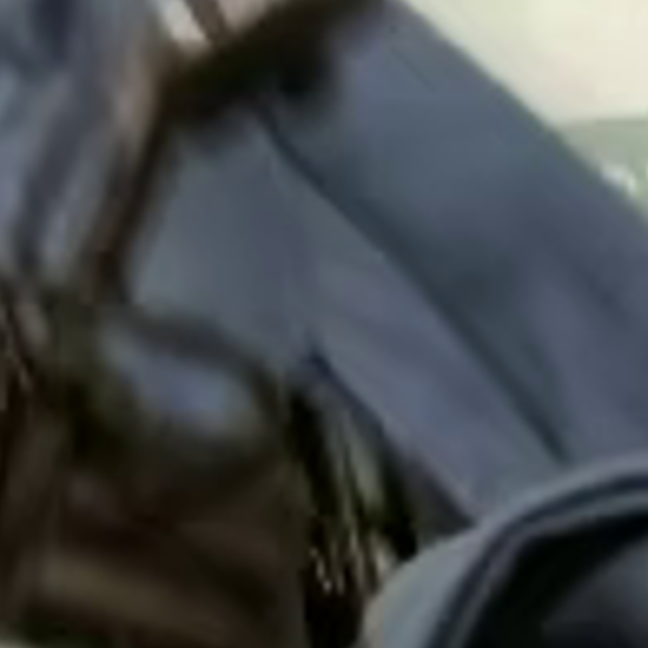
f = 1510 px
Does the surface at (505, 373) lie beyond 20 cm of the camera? Yep
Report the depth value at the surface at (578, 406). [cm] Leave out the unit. 41.8
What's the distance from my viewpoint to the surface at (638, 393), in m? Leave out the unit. 0.415
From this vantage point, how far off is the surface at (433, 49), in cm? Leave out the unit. 46.0
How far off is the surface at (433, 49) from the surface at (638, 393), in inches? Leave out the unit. 4.9
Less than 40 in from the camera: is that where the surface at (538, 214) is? Yep
